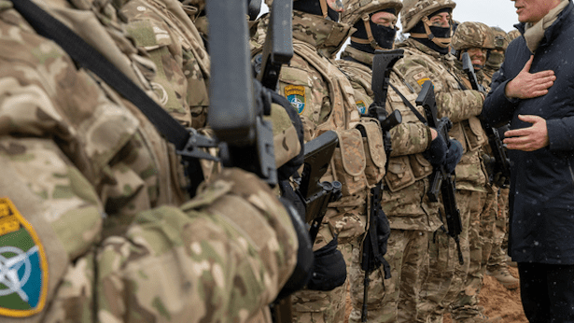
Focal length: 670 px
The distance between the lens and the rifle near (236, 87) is 91 cm.
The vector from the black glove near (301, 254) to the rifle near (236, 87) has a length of 27 cm.
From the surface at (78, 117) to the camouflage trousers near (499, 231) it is 333 cm.
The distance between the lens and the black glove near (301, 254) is 99 cm.
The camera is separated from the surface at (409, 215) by 265 cm.
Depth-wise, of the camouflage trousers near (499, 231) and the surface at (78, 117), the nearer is the surface at (78, 117).
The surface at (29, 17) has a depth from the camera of 91 cm.
